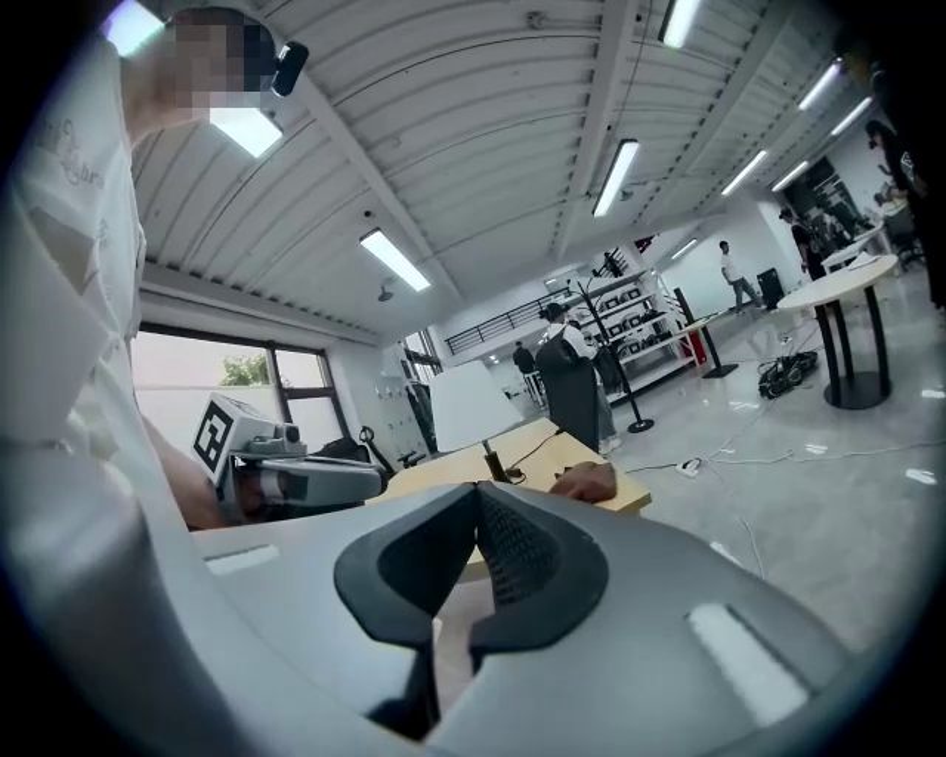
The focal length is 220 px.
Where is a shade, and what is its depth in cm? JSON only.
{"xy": [475, 411], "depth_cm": 46.0}
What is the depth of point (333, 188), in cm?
125.1
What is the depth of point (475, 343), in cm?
433.5
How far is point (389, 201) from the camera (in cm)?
145.0
